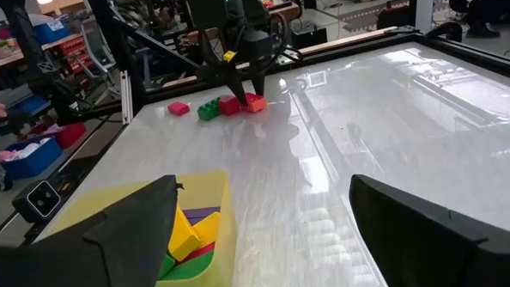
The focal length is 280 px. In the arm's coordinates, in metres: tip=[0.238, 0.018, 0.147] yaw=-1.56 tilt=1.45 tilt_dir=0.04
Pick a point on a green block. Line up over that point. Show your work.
Green block: pixel (192, 267)
Spot straight below the gripper: below the picture
Gap right in the picture ≈ -0.078 m
Gap up in the picture ≈ 0.074 m
Picture right, in the arm's axes = (cos(yaw), sin(yaw)) = (cos(-1.56), sin(-1.56)) = (0.011, -1.000)
Picture up, in the arm's axes = (-sin(yaw), cos(yaw)) = (1.000, 0.011)
Move = gap right * picture right + gap up * picture up = -0.078 * (0.011, -1.000) + 0.074 * (1.000, 0.011) = (0.073, 0.079) m
Goal = tip + move = (0.238, 0.018) + (0.073, 0.079) = (0.311, 0.097) m
Length of the move = sqrt(0.073^2 + 0.079^2) = 0.108 m
Lined up already (within 0.02 m)? 0.108 >= 0.02, so no
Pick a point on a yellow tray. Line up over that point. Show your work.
Yellow tray: pixel (205, 192)
Spot straight below the gripper: below the picture
Gap right in the picture ≈ -0.071 m
Gap up in the picture ≈ 0.158 m
Picture right, in the arm's axes = (cos(yaw), sin(yaw)) = (cos(-1.56), sin(-1.56)) = (0.011, -1.000)
Picture up, in the arm's axes = (-sin(yaw), cos(yaw)) = (1.000, 0.011)
Move = gap right * picture right + gap up * picture up = -0.071 * (0.011, -1.000) + 0.158 * (1.000, 0.011) = (0.157, 0.073) m
Goal = tip + move = (0.238, 0.018) + (0.157, 0.073) = (0.395, 0.091) m
Length of the move = sqrt(0.157^2 + 0.073^2) = 0.173 m
Lined up already (within 0.02 m)? 0.173 >= 0.02, so no
